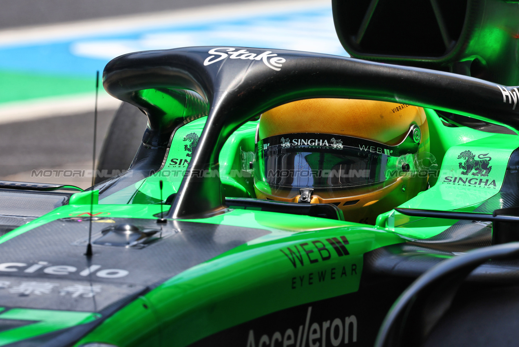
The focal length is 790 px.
- Range to the helmet visor near [325, 161]? No need to be exact. Reply in plain English.
- It's 1.3 m away.
- What distance is the driver helmet near [341, 154] from the camera at? No need to be exact. Reply in plain English.
- It's roughly 1.3 m from the lens.
- Quick one: depth of the black helmet trim band? No need to be exact. Reply in plain English.
- It's about 1.3 m away.
